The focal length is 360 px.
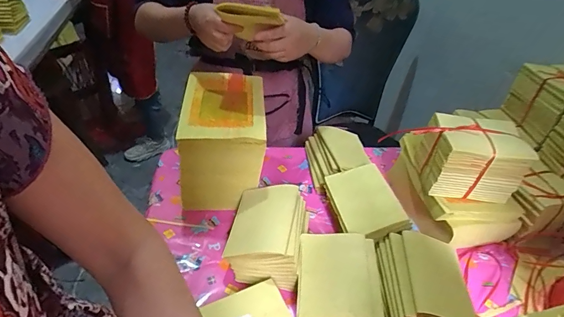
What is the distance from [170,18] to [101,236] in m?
0.639

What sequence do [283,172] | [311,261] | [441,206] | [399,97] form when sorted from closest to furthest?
[311,261]
[441,206]
[283,172]
[399,97]

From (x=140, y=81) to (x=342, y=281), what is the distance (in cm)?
142.8

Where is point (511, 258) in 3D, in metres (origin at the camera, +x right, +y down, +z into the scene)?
(0.472, 0.205, 0.740)

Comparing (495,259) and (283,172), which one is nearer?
(495,259)

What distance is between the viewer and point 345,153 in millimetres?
816

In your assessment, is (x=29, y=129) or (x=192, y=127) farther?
(x=192, y=127)

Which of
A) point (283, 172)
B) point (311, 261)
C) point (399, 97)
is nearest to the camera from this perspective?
point (311, 261)

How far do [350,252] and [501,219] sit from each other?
1.037 ft

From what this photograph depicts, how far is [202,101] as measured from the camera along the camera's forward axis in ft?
2.388

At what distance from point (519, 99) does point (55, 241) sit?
3.150ft

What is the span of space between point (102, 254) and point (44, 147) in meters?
0.103

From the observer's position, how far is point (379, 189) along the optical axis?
2.424ft

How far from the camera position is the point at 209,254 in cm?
69.1

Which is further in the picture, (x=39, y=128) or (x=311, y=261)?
(x=311, y=261)

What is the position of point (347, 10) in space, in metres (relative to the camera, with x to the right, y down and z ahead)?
(0.175, -0.398, 0.969)

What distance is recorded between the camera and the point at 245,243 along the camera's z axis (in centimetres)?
62.8

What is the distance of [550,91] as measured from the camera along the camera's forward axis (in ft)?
2.624

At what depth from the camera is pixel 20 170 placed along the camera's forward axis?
0.757ft

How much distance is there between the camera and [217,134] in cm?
64.6

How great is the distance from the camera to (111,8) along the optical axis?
1496mm

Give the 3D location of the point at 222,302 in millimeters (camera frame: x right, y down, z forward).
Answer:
(-98, 237, 593)

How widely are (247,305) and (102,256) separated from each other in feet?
1.121
